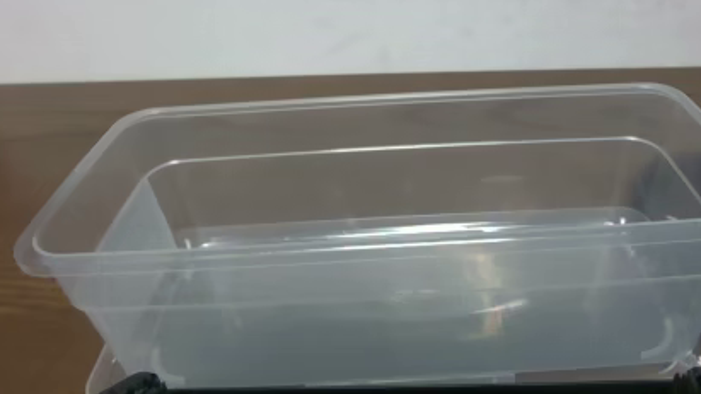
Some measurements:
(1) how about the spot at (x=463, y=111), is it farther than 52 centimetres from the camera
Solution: no
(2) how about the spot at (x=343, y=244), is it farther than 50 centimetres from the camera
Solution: no
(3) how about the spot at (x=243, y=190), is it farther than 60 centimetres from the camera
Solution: no
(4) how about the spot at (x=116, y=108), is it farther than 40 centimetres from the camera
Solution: yes
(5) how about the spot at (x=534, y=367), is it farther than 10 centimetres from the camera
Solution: yes
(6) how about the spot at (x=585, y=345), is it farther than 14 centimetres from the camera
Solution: yes
